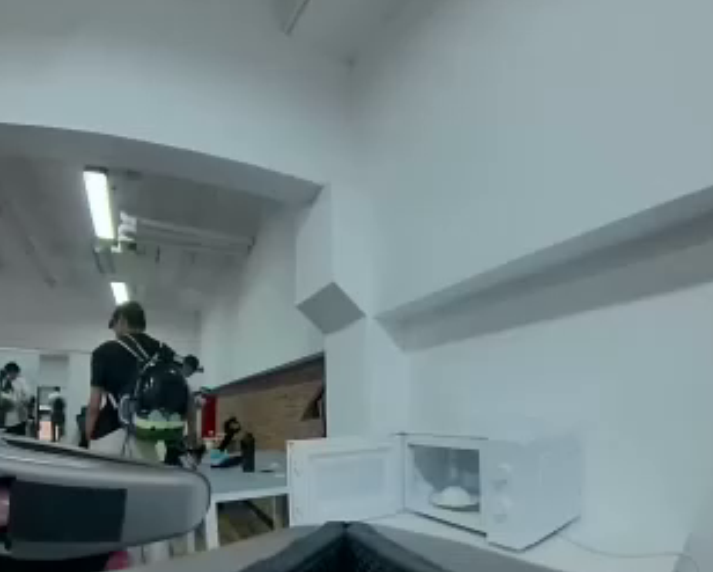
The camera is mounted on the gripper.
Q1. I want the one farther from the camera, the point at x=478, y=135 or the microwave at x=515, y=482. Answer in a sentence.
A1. Looking at the point at x=478, y=135 and the microwave at x=515, y=482, the one further back is the point at x=478, y=135.

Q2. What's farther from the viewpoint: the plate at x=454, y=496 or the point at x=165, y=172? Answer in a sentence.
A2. Ranking the plate at x=454, y=496 and the point at x=165, y=172 by depth, the farther comes out as the point at x=165, y=172.

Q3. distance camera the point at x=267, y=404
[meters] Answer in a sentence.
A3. The point at x=267, y=404 appears at a camera distance of 3.124 metres.

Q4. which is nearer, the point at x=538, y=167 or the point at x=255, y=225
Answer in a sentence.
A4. Between the point at x=538, y=167 and the point at x=255, y=225, the one more in the foreground is the point at x=538, y=167.

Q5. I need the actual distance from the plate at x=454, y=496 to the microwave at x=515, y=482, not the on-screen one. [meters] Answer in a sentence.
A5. Going straight from the plate at x=454, y=496 to the microwave at x=515, y=482 covers 0.266 metres.

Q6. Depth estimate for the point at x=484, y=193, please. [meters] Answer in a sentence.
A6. The point at x=484, y=193 lies at roughly 1.057 metres from the camera.

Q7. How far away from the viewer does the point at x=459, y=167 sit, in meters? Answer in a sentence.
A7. By my estimate, the point at x=459, y=167 is 1.175 metres from the camera.

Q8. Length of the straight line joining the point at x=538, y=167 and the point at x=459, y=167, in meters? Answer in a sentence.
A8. As the crow flies, the point at x=538, y=167 to the point at x=459, y=167 is 0.317 metres.

